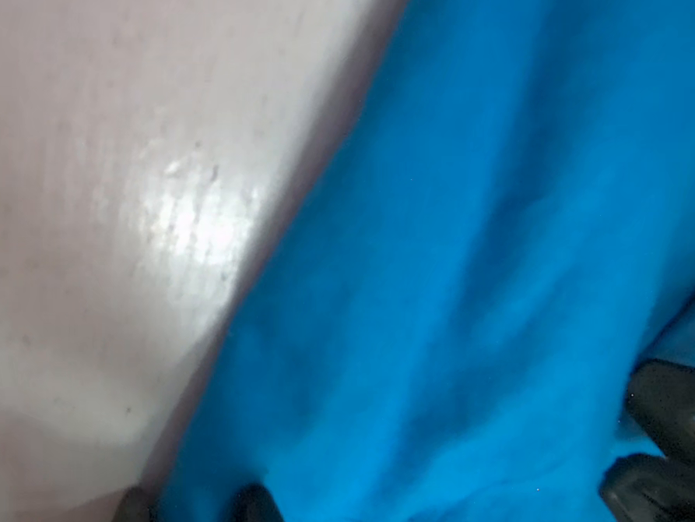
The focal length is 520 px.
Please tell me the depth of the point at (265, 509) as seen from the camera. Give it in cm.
about 8.7 centimetres
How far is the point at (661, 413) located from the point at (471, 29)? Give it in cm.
about 12.1 centimetres
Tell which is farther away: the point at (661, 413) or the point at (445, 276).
the point at (661, 413)
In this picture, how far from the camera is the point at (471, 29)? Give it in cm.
about 6.9 centimetres
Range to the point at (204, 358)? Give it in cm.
about 8.3 centimetres
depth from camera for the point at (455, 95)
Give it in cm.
about 7.2 centimetres
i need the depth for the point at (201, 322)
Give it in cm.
about 7.9 centimetres
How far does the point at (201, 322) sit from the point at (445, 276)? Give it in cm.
about 3.9 centimetres
